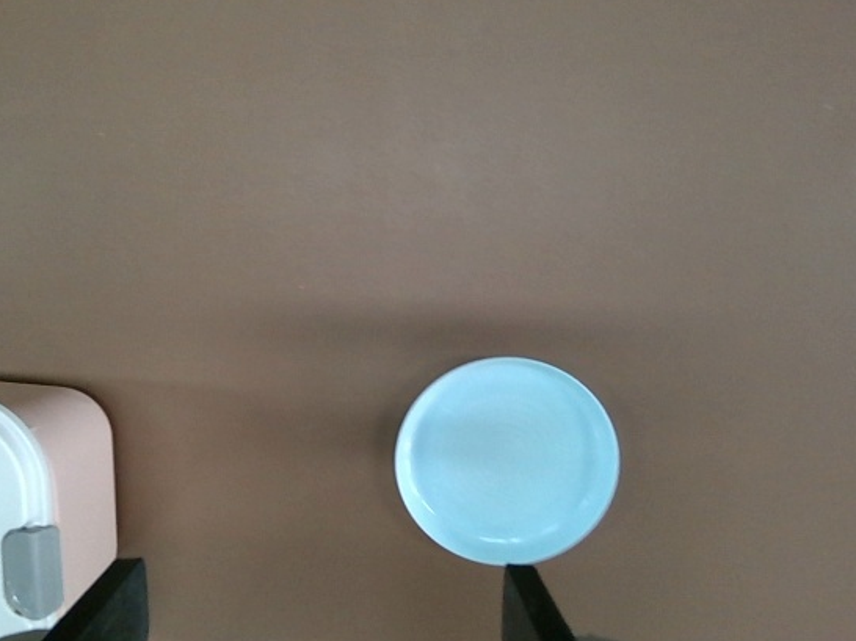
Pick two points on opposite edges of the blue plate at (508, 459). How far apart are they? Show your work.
True size: about 18.4 cm
Edge pixels: (395, 460), (618, 460)
Size in pixels = 618 - 395 = 223 px
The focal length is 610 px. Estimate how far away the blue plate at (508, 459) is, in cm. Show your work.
Distance from the camera = focal length * true size / size in pixels = 610 * 18.4 / 223 = 50.3 cm
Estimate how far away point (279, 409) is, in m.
0.535
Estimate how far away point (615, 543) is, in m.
0.526
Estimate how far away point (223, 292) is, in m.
0.521
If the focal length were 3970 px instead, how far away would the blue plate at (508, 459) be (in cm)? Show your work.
Distance from the camera = focal length * true size / size in pixels = 3970 * 18.4 / 223 = 327.6 cm
